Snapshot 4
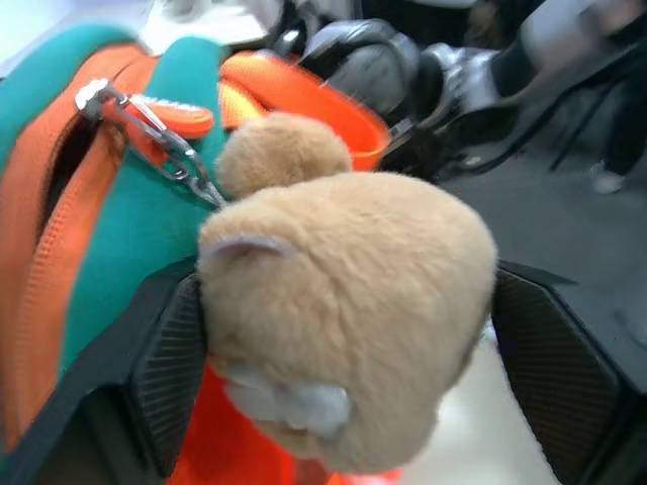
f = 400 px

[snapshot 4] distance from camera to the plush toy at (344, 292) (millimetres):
71
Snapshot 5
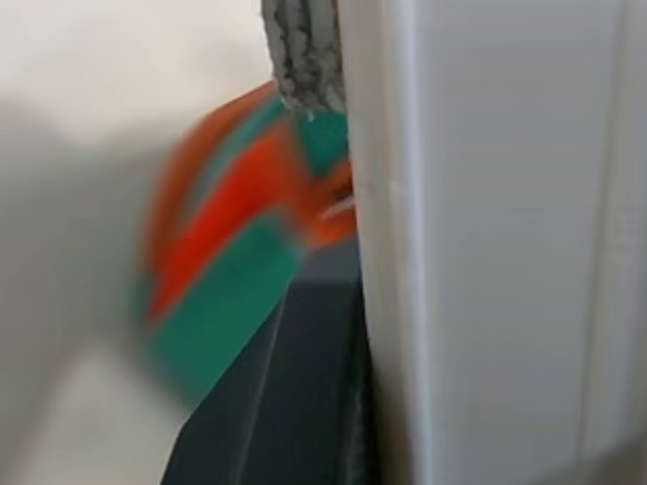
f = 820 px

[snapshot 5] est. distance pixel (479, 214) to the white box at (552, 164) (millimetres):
7
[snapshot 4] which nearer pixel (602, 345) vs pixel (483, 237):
pixel (602, 345)
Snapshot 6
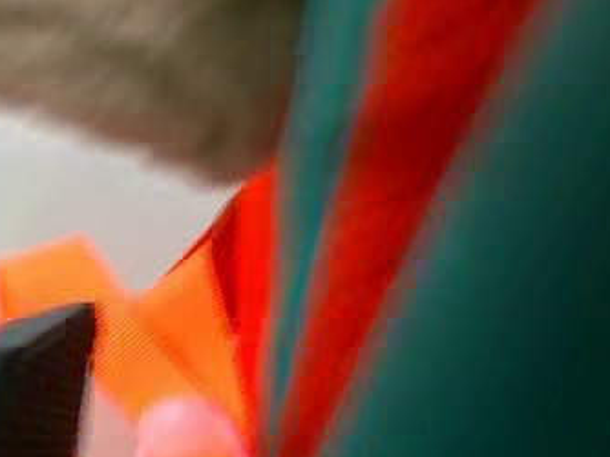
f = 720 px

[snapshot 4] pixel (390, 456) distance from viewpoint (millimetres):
80
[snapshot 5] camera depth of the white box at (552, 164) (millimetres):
59
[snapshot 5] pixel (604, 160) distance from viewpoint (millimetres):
58
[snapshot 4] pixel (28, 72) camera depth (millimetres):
110
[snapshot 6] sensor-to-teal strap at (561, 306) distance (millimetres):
45
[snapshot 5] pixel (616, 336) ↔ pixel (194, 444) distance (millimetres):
33
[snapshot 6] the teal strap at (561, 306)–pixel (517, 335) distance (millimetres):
3
